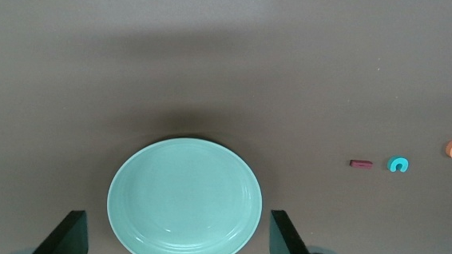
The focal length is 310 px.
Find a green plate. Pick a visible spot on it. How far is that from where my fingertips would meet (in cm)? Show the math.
Where the fingertips would meet: pixel (179, 217), depth ~ 16.4 cm
Green plate: pixel (184, 198), depth ~ 41.3 cm
Ahead = object depth - fingertip depth = 41.3 - 16.4 = 24.9 cm
Right of the fingertips ~ -0.8 cm
Down from the fingertips ~ 6.9 cm
Total distance = sqrt(ahead**2 + right**2 + down**2) = sqrt(24.9**2 + (-0.8)**2 + 6.9**2) = 25.9 cm
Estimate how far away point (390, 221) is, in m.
0.444
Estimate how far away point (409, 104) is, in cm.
39.4
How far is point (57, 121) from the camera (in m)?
0.380
